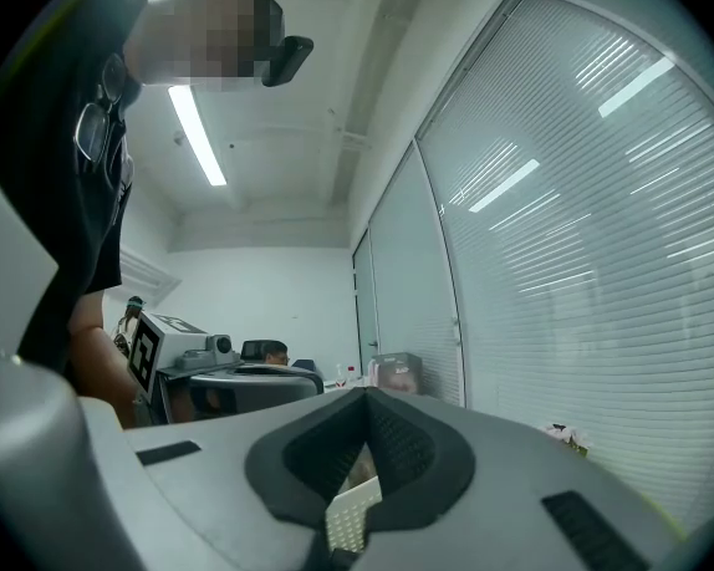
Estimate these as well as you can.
Is pixel (537, 311) or pixel (302, 239) the nearer one? pixel (537, 311)
Say which is more distant from the camera: pixel (453, 367) or pixel (274, 202). pixel (274, 202)
I'm trying to tell which is farther from the camera, pixel (347, 131) or pixel (402, 271). pixel (347, 131)
